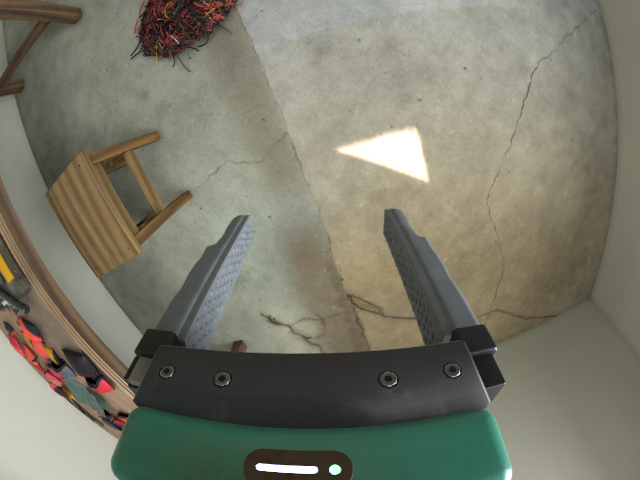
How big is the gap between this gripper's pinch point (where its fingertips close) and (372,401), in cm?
12.7

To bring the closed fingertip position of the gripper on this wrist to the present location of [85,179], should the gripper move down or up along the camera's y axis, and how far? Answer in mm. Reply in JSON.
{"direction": "up", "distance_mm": 150}

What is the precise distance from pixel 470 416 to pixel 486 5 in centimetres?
120.7

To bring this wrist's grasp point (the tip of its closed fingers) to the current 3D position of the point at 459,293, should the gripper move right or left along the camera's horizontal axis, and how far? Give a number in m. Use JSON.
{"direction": "right", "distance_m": 0.052}

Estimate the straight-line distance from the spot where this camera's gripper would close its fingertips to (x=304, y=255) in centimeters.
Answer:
96.5

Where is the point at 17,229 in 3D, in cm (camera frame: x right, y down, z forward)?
(-77.6, -2.7, 40.1)

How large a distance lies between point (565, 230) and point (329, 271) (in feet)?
4.160

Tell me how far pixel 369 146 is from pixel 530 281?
116.7 centimetres

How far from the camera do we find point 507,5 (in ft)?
1.965

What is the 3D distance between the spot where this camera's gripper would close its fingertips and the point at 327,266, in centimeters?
99.3

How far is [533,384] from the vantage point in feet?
3.604

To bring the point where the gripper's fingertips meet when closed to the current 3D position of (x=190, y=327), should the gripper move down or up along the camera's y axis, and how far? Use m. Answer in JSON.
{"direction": "down", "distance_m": 0.039}

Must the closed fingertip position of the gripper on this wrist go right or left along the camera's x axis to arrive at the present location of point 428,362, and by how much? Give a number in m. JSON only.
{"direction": "right", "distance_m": 0.026}

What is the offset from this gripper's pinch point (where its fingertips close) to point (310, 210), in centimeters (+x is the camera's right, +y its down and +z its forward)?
(-3.4, -10.1, 86.4)

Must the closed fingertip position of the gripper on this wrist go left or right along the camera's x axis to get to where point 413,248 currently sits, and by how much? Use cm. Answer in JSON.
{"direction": "right", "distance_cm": 4.4}

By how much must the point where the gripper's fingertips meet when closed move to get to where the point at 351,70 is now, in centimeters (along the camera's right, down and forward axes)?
(10.5, -54.6, 61.9)

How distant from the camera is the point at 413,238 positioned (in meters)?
0.127

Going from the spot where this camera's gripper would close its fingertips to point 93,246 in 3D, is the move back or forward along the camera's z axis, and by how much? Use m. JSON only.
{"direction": "forward", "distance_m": 0.464}

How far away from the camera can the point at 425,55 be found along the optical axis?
29.35 inches

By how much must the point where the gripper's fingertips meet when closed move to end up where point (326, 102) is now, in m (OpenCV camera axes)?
(0.023, -0.447, 0.674)
